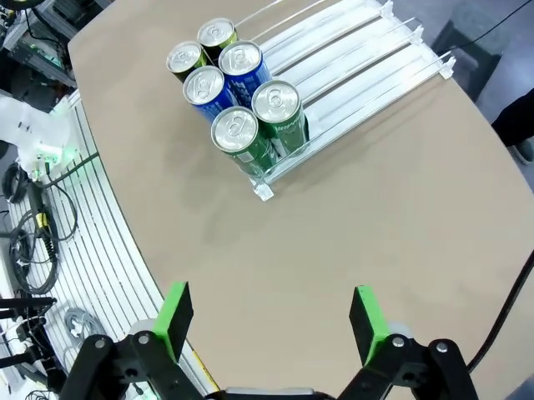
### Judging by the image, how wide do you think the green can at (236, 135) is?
45 mm.

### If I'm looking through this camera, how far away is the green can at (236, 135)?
309 mm.

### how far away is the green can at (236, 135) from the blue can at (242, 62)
91 mm.

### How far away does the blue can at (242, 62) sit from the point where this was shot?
319 mm.

